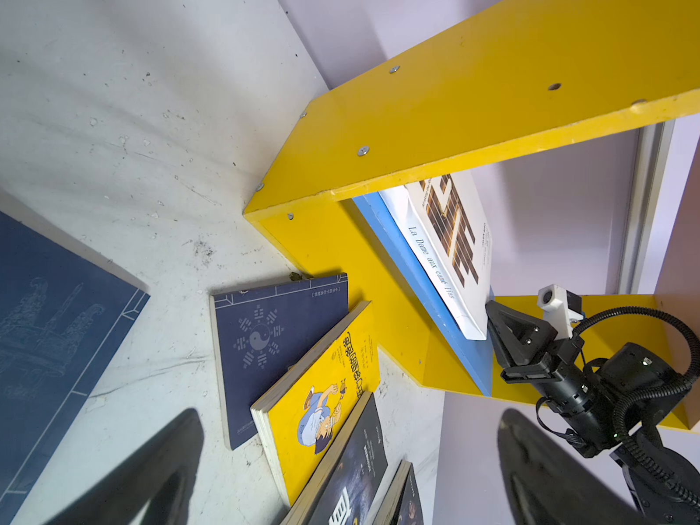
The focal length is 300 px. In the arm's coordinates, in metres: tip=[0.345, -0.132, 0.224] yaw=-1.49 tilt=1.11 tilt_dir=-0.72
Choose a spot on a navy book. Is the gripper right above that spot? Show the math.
Navy book: pixel (39, 314)
Going straight down, the gripper lands at: (106, 375)
Gap right in the image ≈ -0.042 m
Gap up in the image ≈ 0.039 m
Image right, in the arm's axes = (cos(yaw), sin(yaw)) = (cos(-1.49), sin(-1.49)) = (0.081, -0.997)
Image up, in the arm's axes = (-sin(yaw), cos(yaw)) = (0.997, 0.081)
Move = gap right × image right + gap up × image up = -0.042 × (0.081, -0.997) + 0.039 × (0.997, 0.081) = (0.035, 0.045) m
New position = tip + move = (0.345, -0.132) + (0.035, 0.045) = (0.380, -0.087) m
Length of the move = √(0.035² + 0.045²) = 0.057 m
Lined up (within 0.02 m)? 0.057 ≥ 0.02, so no
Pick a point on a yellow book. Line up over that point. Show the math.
Yellow book: pixel (301, 412)
Going straight down, the gripper lands at: (106, 375)
Gap right in the image ≈ 0.165 m
Gap up in the image ≈ -0.053 m
Image right, in the arm's axes = (cos(yaw), sin(yaw)) = (cos(-1.49), sin(-1.49)) = (0.081, -0.997)
Image up, in the arm's axes = (-sin(yaw), cos(yaw)) = (0.997, 0.081)
Move = gap right × image right + gap up × image up = 0.165 × (0.081, -0.997) + (-0.053) × (0.997, 0.081) = (-0.039, -0.169) m
New position = tip + move = (0.345, -0.132) + (-0.039, -0.169) = (0.306, -0.301) m
Length of the move = √((-0.039)² + (-0.169)²) = 0.173 m
Already lined up (within 0.02 m)? 0.173 ≥ 0.02, so no
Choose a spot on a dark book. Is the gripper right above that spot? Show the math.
Dark book: pixel (342, 507)
Going straight down, the gripper lands at: (106, 375)
Gap right in the image ≈ 0.255 m
Gap up in the image ≈ -0.175 m
Image right, in the arm's axes = (cos(yaw), sin(yaw)) = (cos(-1.49), sin(-1.49)) = (0.081, -0.997)
Image up, in the arm's axes = (-sin(yaw), cos(yaw)) = (0.997, 0.081)
Move = gap right × image right + gap up × image up = 0.255 × (0.081, -0.997) + (-0.175) × (0.997, 0.081) = (-0.154, -0.268) m
New position = tip + move = (0.345, -0.132) + (-0.154, -0.268) = (0.191, -0.400) m
Length of the move = √((-0.154)² + (-0.268)²) = 0.309 m
Lined up (within 0.02 m)? 0.309 ≥ 0.02, so no
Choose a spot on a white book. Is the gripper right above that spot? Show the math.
White book: pixel (435, 208)
Going straight down, the gripper lands at: (106, 375)
Gap right in the image ≈ 0.192 m
Gap up in the image ≈ 0.137 m
Image right, in the arm's axes = (cos(yaw), sin(yaw)) = (cos(-1.49), sin(-1.49)) = (0.081, -0.997)
Image up, in the arm's axes = (-sin(yaw), cos(yaw)) = (0.997, 0.081)
Move = gap right × image right + gap up × image up = 0.192 × (0.081, -0.997) + 0.137 × (0.997, 0.081) = (0.152, -0.180) m
New position = tip + move = (0.345, -0.132) + (0.152, -0.180) = (0.497, -0.312) m
Length of the move = √(0.152² + (-0.180)²) = 0.236 m
Lined up (within 0.02 m)? 0.236 ≥ 0.02, so no
